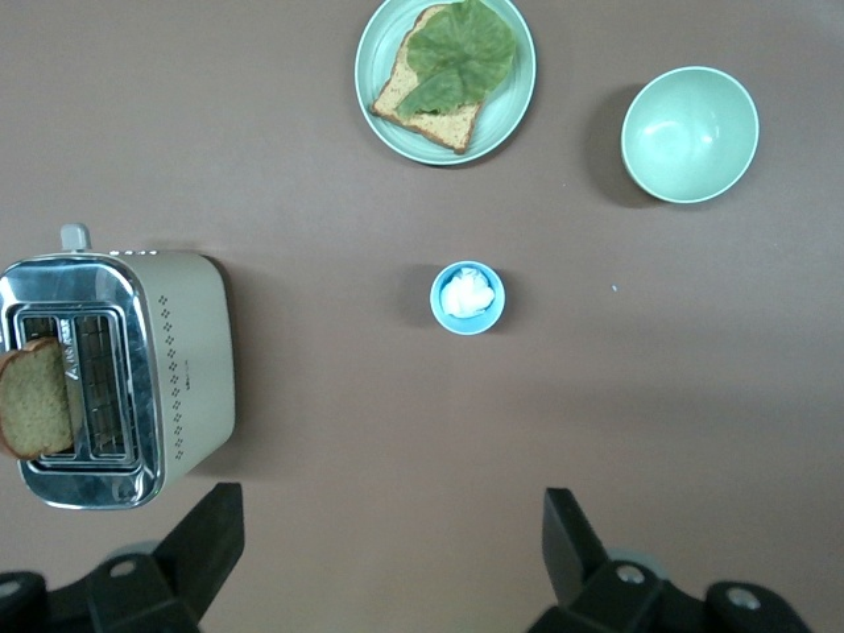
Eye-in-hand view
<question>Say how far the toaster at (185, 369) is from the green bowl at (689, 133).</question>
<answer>60.1 cm</answer>
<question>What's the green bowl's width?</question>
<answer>13.5 cm</answer>
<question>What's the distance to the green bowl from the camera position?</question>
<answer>55.6 cm</answer>
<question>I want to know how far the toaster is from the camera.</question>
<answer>53.8 cm</answer>
